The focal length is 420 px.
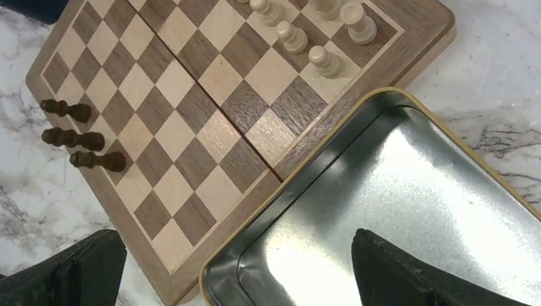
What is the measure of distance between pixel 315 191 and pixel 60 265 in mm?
214

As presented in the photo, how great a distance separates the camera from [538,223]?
24.0cm

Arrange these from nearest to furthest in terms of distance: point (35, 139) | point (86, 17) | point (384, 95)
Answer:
point (384, 95)
point (86, 17)
point (35, 139)

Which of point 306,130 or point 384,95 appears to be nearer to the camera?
point 384,95

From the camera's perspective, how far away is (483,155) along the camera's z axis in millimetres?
259

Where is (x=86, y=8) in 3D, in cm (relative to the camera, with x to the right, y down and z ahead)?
(-17.2, -13.4, 39.0)

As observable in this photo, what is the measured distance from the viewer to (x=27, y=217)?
0.447 meters

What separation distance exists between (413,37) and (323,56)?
0.056 m

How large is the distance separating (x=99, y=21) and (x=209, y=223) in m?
0.216

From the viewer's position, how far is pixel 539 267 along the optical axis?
238 millimetres

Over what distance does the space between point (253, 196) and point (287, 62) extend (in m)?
0.096

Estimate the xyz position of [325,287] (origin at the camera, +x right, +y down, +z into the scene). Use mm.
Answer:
(39, 95, 292)

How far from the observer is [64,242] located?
0.417 metres

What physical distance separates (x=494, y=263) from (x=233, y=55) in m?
0.221

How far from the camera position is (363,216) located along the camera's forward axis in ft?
0.928

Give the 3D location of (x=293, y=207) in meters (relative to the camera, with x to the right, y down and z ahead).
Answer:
(0.016, 0.040, 0.304)

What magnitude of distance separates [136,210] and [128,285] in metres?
0.083

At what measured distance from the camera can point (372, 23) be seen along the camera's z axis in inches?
10.29

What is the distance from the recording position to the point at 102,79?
1.226ft

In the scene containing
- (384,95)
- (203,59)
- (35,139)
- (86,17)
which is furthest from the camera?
(35,139)

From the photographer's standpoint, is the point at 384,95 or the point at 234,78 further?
the point at 234,78

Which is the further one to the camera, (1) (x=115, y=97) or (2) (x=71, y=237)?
(2) (x=71, y=237)

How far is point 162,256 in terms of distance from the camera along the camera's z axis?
1.079ft
